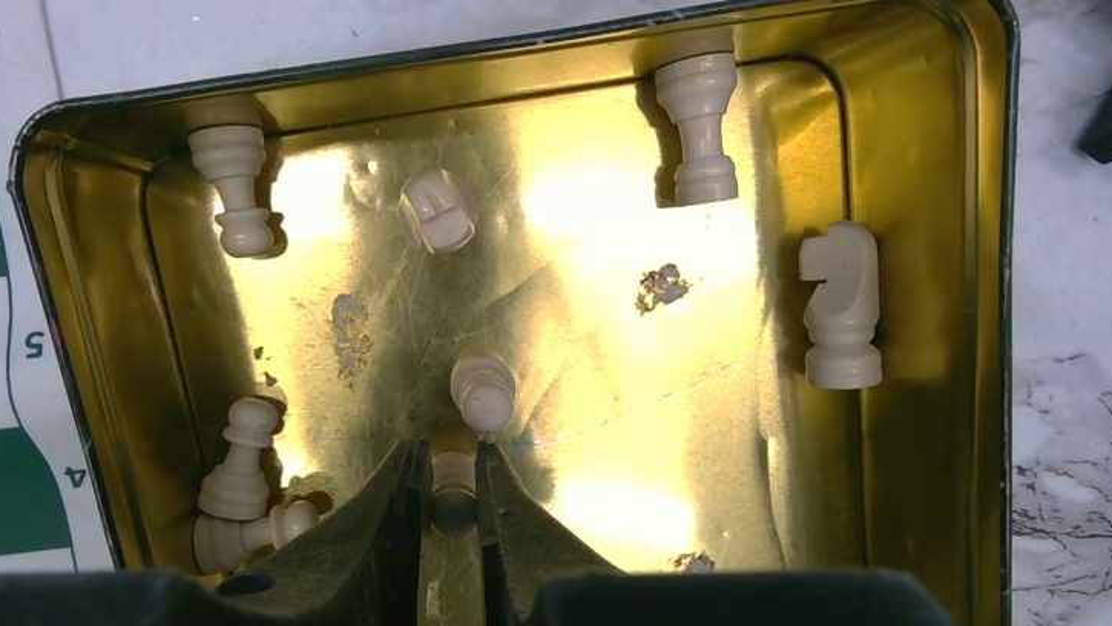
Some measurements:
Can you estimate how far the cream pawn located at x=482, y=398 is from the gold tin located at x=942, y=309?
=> 9.6cm.
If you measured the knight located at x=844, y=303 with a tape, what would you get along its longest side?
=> 3.8cm.
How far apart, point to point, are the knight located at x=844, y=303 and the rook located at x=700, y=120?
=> 5.3cm.
